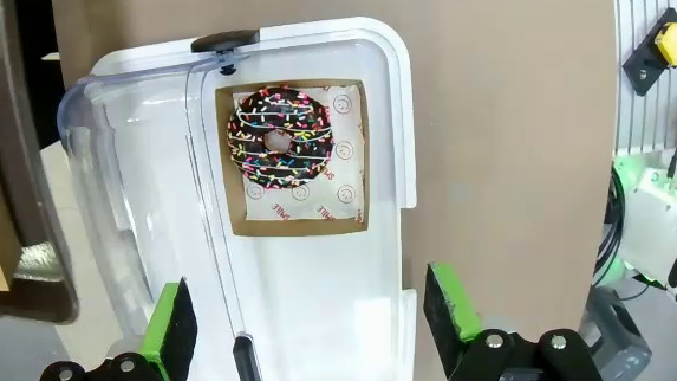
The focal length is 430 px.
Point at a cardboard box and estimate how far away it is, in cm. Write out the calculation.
Pixel: (300, 227)
Opposite edges: (290, 81), (296, 236)
Size in pixels = sqrt((296 - 290)^2 + (236 - 81)^2) = 155 px
Real size: about 14.7 cm
Depth = focal length * real size / size in pixels = 430 * 14.7 / 155 = 40.8 cm
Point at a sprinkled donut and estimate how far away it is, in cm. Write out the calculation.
Pixel: (297, 121)
Opposite edges: (228, 137), (332, 137)
Size in pixels = 332 - 228 = 104 px
Real size: about 9.1 cm
Depth = focal length * real size / size in pixels = 430 * 9.1 / 104 = 37.6 cm
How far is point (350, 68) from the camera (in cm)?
36.9
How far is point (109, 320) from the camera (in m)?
1.617
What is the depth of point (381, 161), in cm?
39.6
